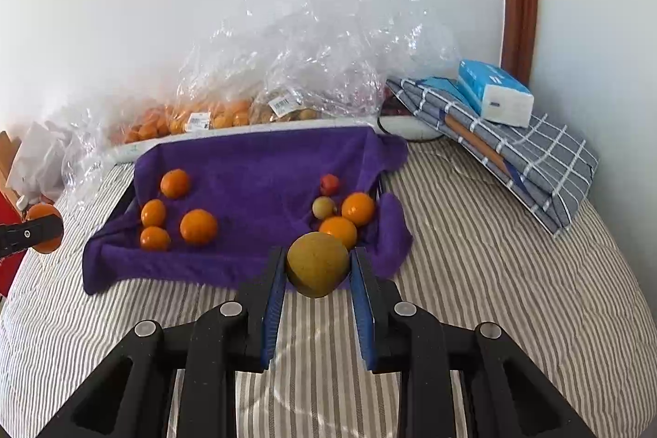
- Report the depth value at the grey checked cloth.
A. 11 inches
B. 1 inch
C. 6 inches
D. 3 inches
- A
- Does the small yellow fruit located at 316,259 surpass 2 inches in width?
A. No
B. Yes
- A
